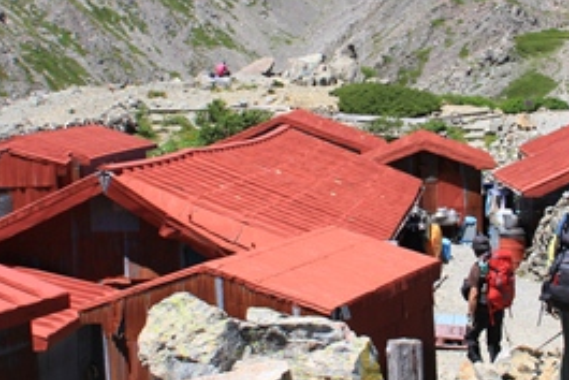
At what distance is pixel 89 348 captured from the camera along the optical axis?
1050 centimetres

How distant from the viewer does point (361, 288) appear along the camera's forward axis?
8.41 metres

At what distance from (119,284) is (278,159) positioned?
5632mm

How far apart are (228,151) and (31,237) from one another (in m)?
4.44

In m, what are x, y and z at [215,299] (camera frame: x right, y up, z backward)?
(-0.53, -0.85, -8.48)

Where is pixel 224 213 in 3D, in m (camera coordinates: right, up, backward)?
(-0.66, -0.26, -12.11)

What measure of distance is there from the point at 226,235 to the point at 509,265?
3.04 metres

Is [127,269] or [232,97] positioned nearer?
[127,269]

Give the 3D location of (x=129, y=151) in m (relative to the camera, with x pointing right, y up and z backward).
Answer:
(-3.40, 0.86, -24.23)

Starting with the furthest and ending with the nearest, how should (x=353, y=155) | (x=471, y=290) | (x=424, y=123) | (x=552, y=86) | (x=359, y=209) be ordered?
(x=552, y=86)
(x=424, y=123)
(x=353, y=155)
(x=359, y=209)
(x=471, y=290)

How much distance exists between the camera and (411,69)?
7258 cm

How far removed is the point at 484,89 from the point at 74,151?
37469 millimetres

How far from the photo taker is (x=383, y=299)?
8691 millimetres

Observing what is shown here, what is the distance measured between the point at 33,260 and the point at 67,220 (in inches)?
26.1

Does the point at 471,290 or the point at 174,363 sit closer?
the point at 174,363

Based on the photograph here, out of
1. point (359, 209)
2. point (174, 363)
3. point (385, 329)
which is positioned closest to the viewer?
point (174, 363)

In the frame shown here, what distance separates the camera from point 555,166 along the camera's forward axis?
68.3 feet

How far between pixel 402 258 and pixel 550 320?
5.94 meters

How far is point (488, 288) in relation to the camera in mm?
11476

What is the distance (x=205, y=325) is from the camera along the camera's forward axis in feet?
21.6

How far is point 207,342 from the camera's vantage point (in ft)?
21.3

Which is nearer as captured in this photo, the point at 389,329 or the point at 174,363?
the point at 174,363

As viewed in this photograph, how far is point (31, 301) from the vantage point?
8.04 metres
